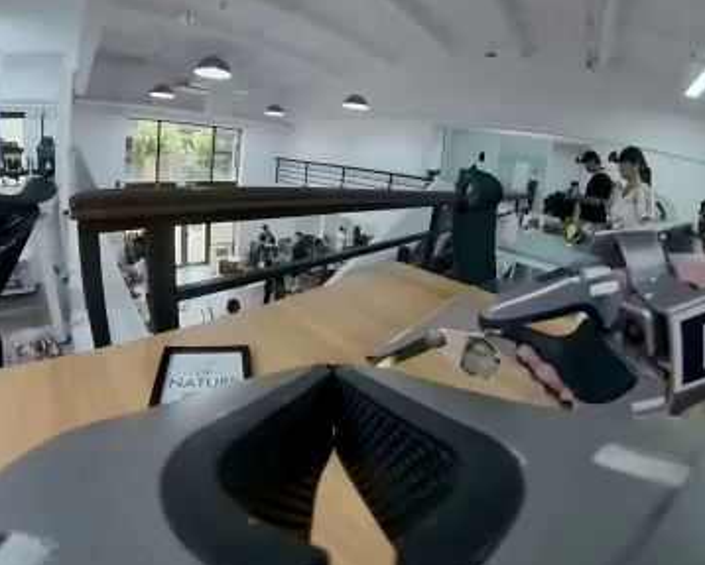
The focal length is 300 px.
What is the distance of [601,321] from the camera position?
7.25 inches

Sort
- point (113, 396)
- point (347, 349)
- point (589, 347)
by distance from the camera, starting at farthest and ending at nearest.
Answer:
point (347, 349) > point (113, 396) > point (589, 347)

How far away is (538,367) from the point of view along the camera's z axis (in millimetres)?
202

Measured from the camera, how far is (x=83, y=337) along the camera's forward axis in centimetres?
132.0

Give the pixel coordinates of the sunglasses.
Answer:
[416,345]

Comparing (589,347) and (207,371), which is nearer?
(589,347)

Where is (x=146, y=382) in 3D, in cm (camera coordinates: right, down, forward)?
(-31.6, 16.9, 40.8)

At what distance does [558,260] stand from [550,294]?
1.71 meters

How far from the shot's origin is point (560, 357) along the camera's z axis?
0.20 metres

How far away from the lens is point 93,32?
5.204 feet

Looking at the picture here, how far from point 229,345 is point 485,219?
1180 millimetres

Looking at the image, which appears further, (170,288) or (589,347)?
(170,288)

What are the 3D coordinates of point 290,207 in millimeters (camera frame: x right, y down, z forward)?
(-169, -201, 775)

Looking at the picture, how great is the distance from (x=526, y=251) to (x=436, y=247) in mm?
562

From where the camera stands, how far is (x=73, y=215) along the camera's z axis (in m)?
0.40

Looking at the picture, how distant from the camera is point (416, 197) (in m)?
1.31

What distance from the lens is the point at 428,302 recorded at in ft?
2.79

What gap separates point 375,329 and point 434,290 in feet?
1.11
